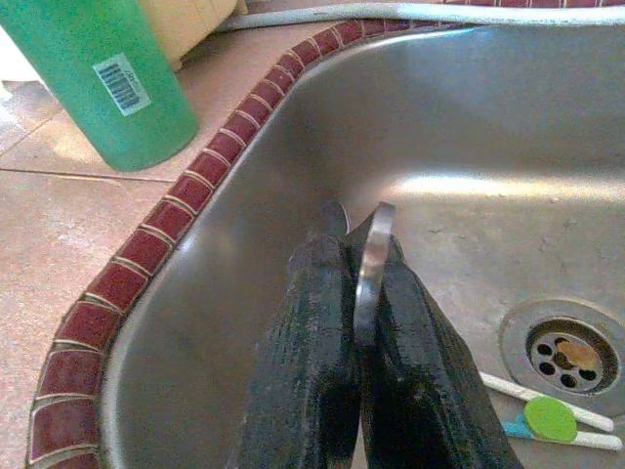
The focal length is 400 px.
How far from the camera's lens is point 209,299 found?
0.199 meters

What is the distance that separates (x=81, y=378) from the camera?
0.137m

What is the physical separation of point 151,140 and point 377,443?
190mm

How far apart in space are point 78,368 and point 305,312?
116mm

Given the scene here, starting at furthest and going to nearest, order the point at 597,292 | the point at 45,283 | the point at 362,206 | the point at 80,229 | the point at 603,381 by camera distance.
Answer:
the point at 362,206 → the point at 597,292 → the point at 603,381 → the point at 80,229 → the point at 45,283

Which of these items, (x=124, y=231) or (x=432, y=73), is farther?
(x=432, y=73)

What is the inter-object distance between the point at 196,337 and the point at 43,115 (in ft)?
0.790

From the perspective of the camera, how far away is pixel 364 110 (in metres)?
0.307

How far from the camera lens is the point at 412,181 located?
13.98 inches

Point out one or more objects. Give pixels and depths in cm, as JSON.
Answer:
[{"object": "metal spoon", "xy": [371, 265], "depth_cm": 7.2}]

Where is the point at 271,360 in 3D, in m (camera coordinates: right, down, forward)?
(-0.006, 0.020, 0.061)

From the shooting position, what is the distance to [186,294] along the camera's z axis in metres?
0.185

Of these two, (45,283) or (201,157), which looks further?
(201,157)

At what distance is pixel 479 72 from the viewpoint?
0.920ft

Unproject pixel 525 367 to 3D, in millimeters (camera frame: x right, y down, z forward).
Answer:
(141, 92, 261)

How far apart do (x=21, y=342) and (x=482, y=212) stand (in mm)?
325

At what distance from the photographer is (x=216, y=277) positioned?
205 millimetres

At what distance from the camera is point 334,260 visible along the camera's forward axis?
0.078 metres
